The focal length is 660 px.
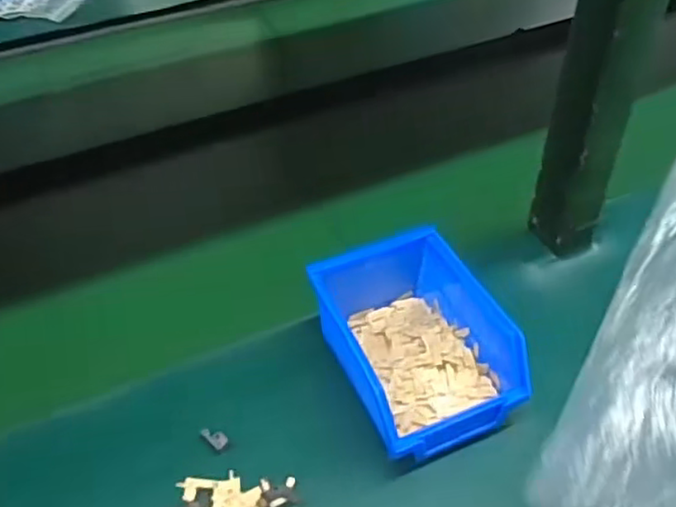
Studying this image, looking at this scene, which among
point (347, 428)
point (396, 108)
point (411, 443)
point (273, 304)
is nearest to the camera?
point (411, 443)

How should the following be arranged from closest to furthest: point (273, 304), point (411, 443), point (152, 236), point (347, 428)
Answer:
point (411, 443) → point (347, 428) → point (273, 304) → point (152, 236)

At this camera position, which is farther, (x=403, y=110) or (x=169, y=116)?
(x=169, y=116)

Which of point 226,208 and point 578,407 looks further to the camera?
point 226,208

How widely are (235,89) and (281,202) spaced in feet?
0.980

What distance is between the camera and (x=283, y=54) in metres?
1.106

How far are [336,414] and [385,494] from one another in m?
0.066

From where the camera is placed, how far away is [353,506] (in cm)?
42.3

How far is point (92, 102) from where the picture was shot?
1.060m

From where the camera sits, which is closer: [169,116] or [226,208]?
[226,208]

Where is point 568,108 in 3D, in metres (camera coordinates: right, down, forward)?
(0.175, -0.110, 0.499)

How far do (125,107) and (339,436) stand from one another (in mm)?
807

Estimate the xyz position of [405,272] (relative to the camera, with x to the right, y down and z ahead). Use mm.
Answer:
(55, 16, 536)

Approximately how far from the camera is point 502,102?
97.5 cm

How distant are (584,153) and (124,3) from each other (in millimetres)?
1621

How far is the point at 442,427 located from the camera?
16.89 inches

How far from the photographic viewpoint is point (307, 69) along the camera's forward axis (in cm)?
112.7

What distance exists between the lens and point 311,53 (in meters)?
1.117

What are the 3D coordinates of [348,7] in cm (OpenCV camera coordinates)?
(1.7, -41.2, 109.8)

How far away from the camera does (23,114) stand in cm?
100.9

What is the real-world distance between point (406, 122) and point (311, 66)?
9.26 inches

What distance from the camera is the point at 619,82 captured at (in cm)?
46.2

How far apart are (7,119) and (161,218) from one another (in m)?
0.365
